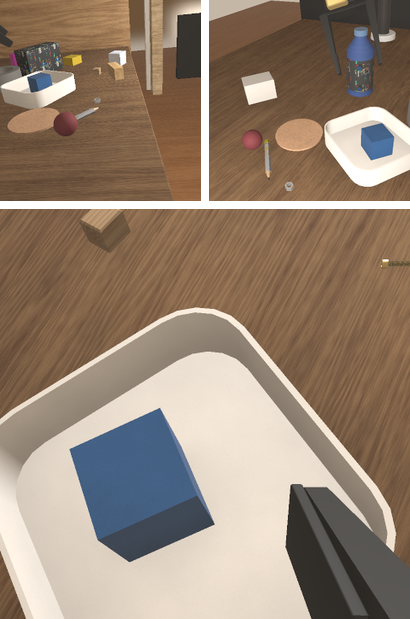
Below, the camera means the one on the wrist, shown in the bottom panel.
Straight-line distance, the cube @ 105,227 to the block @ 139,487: 17.5 centimetres.
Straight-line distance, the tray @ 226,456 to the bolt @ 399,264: 13.3 centimetres.
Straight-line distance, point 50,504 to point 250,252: 17.5 centimetres.
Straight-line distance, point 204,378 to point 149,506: 9.0 centimetres.
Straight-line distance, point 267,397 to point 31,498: 12.6 centimetres.
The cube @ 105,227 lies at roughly 32.0 centimetres from the camera.
